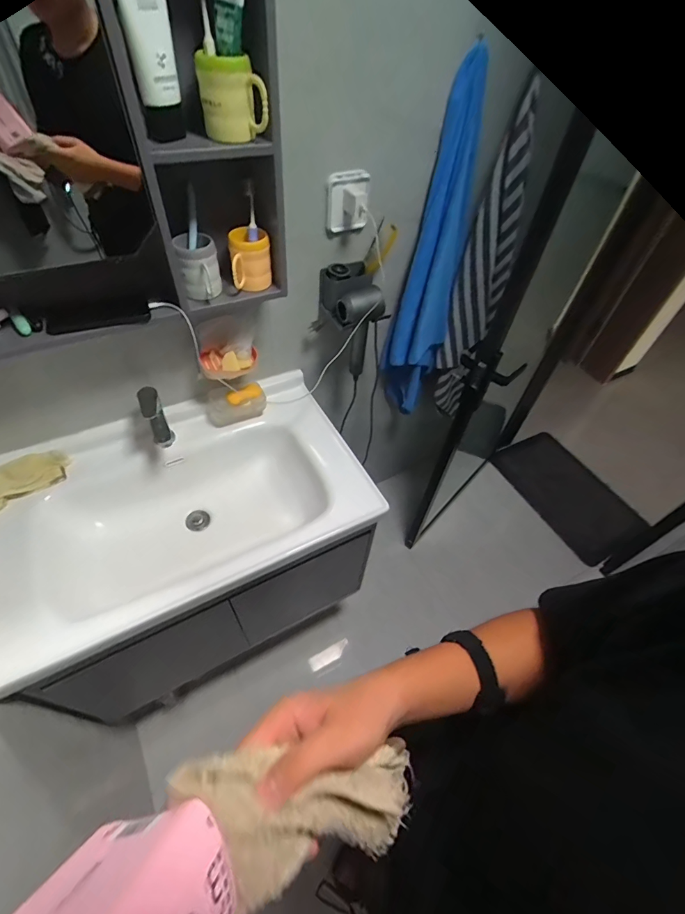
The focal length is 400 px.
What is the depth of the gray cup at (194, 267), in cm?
76.2
